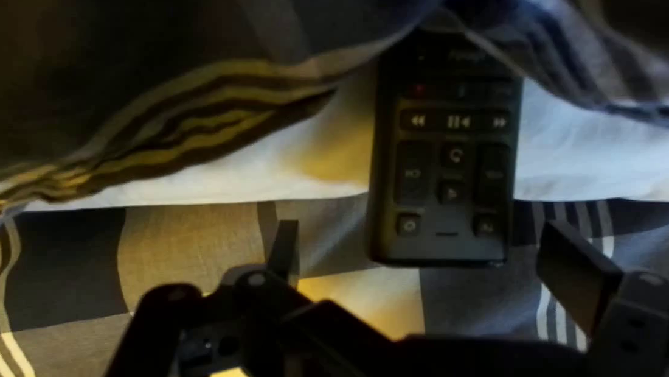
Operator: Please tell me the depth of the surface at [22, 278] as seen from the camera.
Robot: The depth is 0.237 meters.
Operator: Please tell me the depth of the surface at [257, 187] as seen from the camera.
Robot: The depth is 0.187 meters.
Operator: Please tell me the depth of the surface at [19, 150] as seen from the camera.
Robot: The depth is 0.094 meters.
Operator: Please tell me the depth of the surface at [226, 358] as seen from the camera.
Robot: The depth is 0.115 meters.
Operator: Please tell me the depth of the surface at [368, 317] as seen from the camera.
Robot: The depth is 0.237 meters.
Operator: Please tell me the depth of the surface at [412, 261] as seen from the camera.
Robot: The depth is 0.151 meters.
